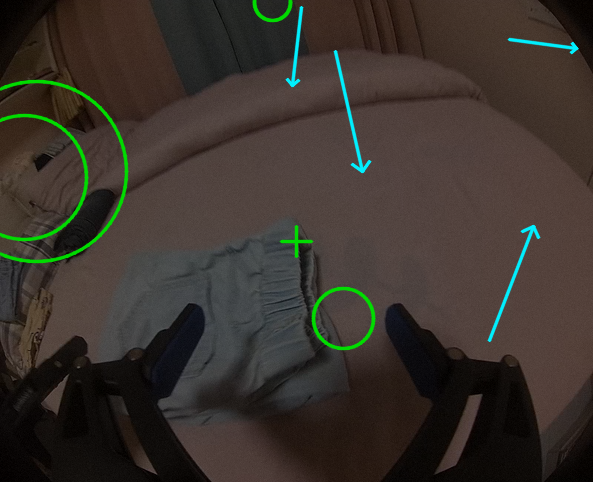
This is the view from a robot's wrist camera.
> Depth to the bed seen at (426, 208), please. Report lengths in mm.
225 millimetres
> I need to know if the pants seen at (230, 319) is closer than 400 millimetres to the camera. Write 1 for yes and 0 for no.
1
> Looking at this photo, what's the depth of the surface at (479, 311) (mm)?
139 millimetres
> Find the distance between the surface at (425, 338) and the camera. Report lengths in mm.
79 millimetres
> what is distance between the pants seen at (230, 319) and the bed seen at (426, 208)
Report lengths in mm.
233 millimetres
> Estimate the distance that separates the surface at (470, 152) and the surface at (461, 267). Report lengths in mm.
231 millimetres
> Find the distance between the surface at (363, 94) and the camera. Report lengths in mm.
451 millimetres
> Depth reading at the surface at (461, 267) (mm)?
169 millimetres
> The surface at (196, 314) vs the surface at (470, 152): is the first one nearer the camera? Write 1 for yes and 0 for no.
1
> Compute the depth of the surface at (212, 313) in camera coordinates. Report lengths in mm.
191 millimetres
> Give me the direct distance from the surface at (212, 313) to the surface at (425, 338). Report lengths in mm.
173 millimetres
